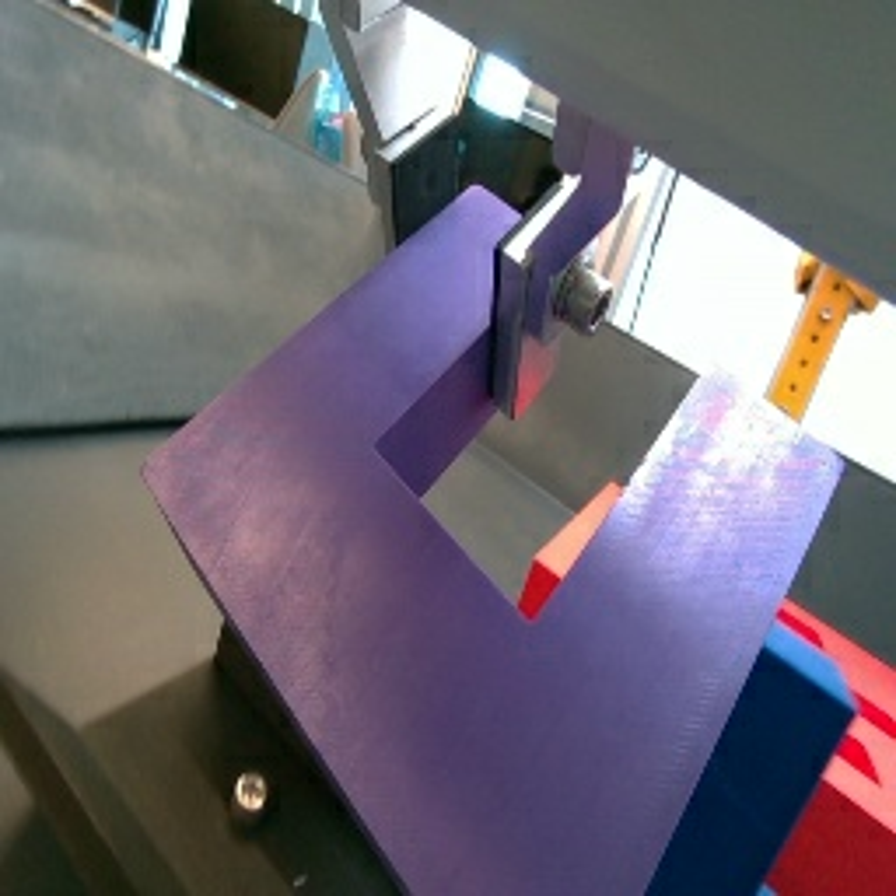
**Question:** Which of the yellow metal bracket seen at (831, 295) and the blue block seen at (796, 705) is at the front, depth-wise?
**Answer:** The blue block.

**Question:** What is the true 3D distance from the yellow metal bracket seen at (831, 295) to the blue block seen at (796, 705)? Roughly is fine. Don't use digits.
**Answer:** Four hundred eighty-eight millimetres.

